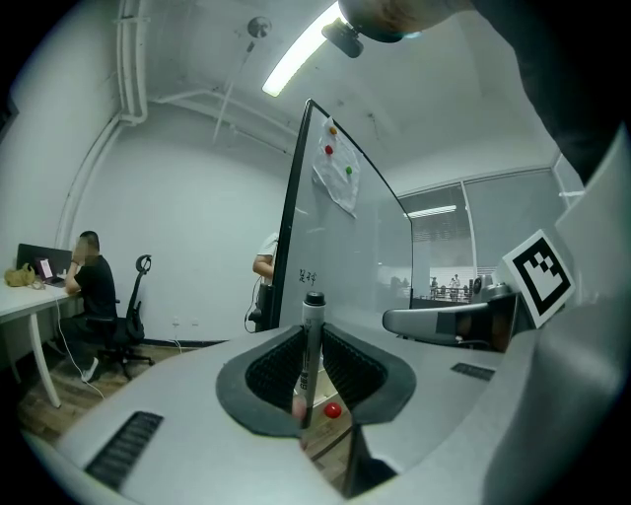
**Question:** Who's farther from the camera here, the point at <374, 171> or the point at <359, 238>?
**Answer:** the point at <374, 171>

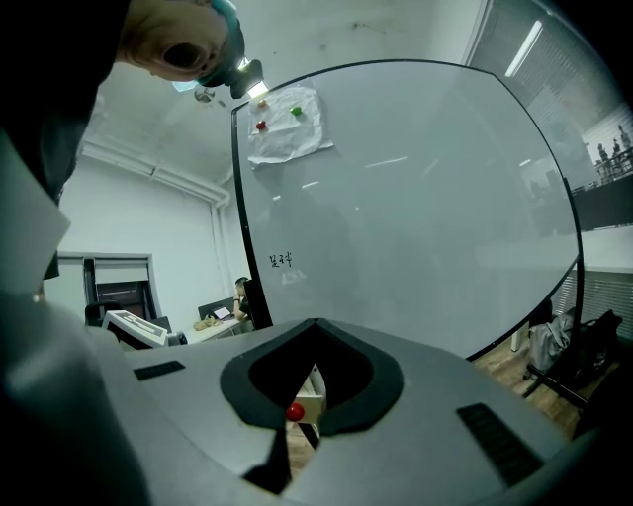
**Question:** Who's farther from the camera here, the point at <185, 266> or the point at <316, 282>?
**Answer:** the point at <185, 266>

